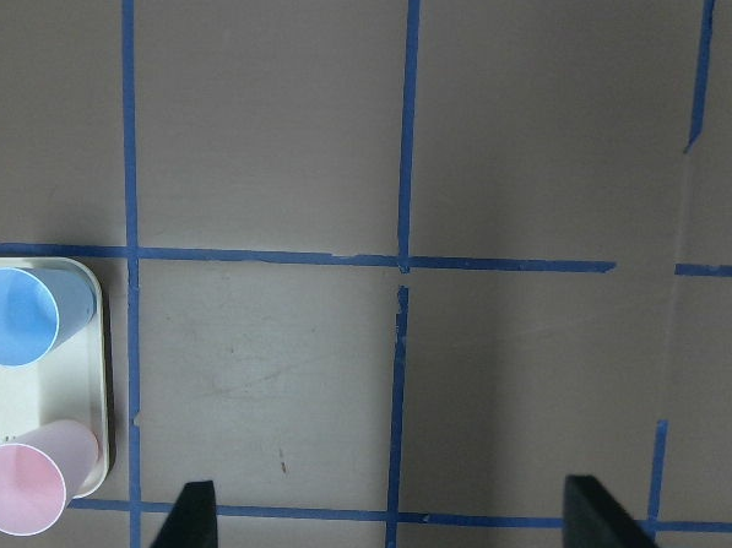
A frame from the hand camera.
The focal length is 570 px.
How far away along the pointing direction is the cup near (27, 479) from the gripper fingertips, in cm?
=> 29.9 centimetres
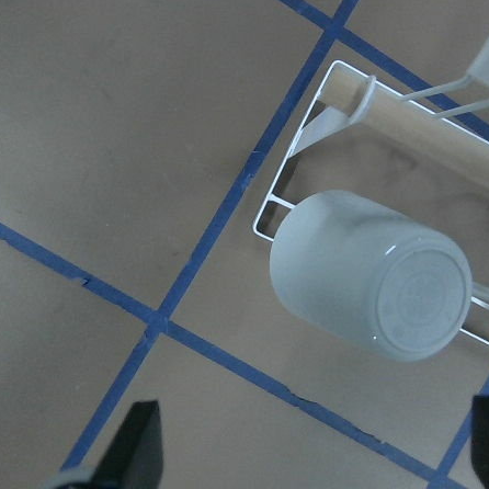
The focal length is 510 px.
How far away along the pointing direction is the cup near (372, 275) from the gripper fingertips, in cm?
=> 4.8 centimetres
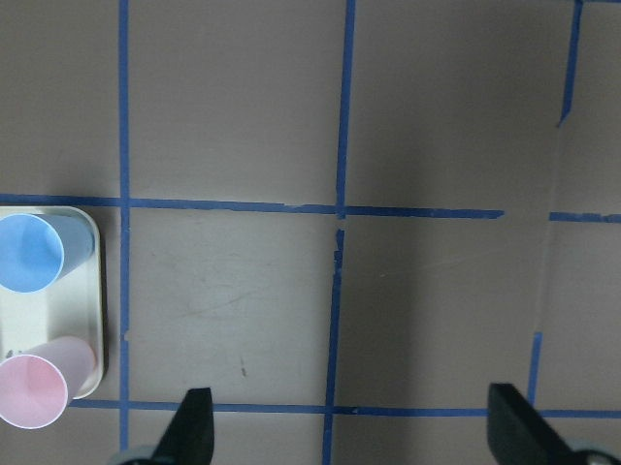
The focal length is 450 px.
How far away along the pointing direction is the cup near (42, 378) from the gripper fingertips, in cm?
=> 29.7 centimetres
